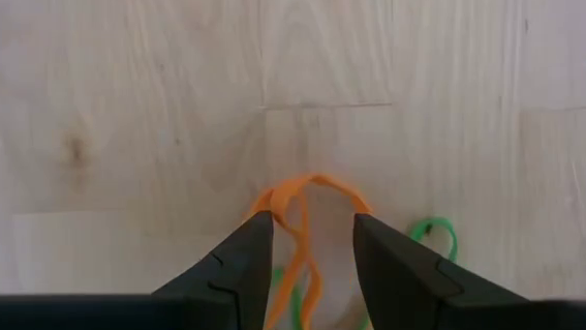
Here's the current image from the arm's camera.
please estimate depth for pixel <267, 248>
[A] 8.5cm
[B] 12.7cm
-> A
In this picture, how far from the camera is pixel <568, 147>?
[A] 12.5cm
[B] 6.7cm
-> A
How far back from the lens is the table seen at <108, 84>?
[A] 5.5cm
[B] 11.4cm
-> B
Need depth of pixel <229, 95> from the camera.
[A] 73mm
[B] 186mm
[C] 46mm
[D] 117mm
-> D
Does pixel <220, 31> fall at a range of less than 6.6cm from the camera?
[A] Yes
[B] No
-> B
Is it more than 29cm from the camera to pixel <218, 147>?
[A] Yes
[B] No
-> B
